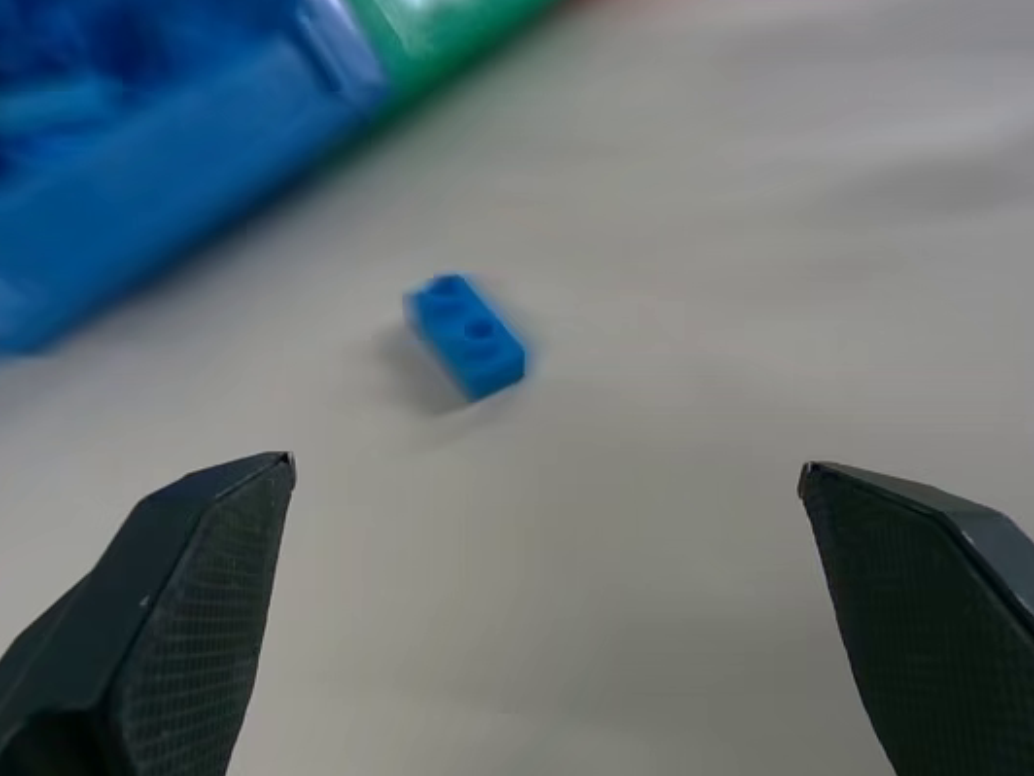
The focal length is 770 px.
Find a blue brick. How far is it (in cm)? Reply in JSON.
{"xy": [471, 341], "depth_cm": 17.8}
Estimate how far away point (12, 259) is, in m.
0.171
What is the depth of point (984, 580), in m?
0.067
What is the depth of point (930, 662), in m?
0.073
